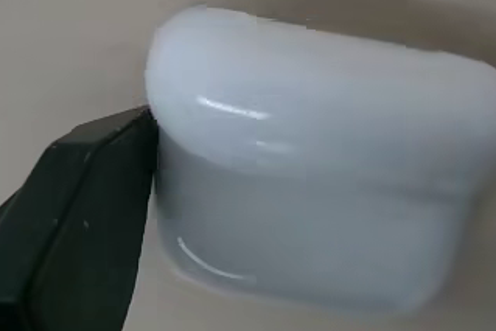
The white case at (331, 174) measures 0.047 meters across.
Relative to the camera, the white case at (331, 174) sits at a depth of 0.083 meters.
